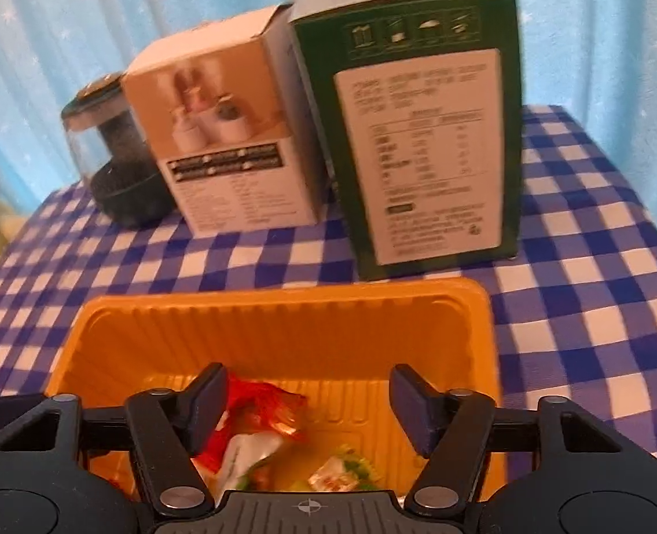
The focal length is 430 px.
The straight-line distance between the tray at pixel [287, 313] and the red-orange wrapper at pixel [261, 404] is 6 cm.
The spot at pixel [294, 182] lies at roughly 37 cm from the camera.
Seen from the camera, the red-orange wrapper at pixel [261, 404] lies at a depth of 26 cm.
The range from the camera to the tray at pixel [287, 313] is 25 cm.
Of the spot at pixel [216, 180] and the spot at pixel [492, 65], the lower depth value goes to the spot at pixel [492, 65].
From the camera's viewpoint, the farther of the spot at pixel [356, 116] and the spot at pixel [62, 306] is the spot at pixel [62, 306].
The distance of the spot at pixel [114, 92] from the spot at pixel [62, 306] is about 23 cm.
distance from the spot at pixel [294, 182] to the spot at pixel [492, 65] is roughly 20 cm
